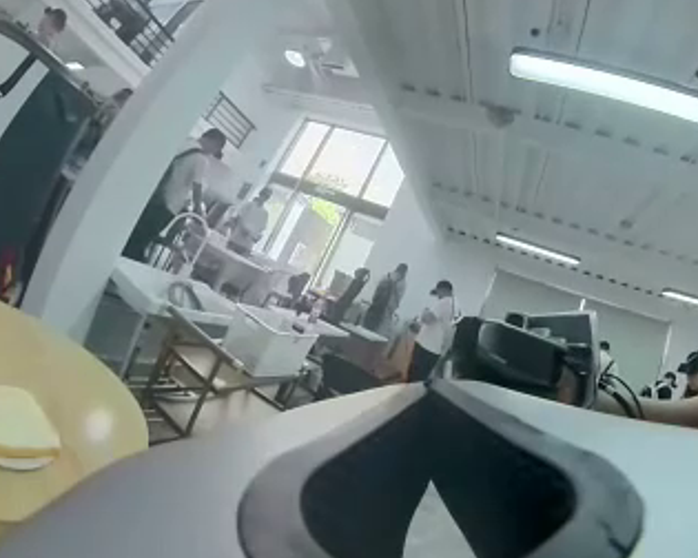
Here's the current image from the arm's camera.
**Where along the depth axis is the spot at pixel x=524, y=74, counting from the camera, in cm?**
roughly 138 centimeters

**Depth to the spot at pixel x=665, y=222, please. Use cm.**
roughly 235 centimeters

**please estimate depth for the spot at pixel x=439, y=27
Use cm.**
roughly 168 centimeters

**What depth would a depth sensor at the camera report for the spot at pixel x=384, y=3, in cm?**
roughly 170 centimeters

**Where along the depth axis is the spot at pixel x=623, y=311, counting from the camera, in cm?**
roughly 364 centimeters

